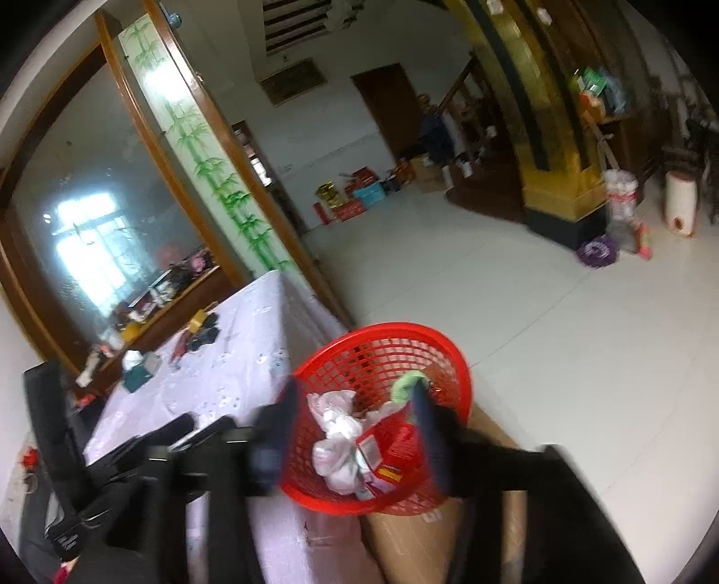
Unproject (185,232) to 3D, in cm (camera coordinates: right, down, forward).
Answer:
(-72.2, -33.6, 98.6)

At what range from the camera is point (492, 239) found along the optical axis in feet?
5.980

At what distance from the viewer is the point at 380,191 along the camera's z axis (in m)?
3.932

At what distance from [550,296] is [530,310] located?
15.4 cm

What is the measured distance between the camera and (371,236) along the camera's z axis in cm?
290.8

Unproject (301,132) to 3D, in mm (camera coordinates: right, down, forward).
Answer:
(-837, -2809, 3646)

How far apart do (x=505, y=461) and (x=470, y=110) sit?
3.199m

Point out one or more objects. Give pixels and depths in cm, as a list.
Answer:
- red carton (388, 442): 24.6 cm
- white tiled floor (517, 323): 118.4 cm
- basket (382, 328): 31.5 cm
- bag (337, 442): 25.2 cm

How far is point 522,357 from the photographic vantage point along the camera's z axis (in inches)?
40.69

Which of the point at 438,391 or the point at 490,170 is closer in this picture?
the point at 438,391

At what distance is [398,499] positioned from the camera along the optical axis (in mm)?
159

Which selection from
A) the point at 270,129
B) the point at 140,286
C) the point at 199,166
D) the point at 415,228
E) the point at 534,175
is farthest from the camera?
the point at 270,129

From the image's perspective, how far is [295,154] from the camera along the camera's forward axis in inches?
149.17

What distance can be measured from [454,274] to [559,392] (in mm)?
1065

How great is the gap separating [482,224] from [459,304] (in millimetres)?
1005

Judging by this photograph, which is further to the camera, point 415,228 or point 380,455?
point 415,228

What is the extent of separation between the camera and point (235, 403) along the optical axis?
0.377 m

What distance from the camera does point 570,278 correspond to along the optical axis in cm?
118.0
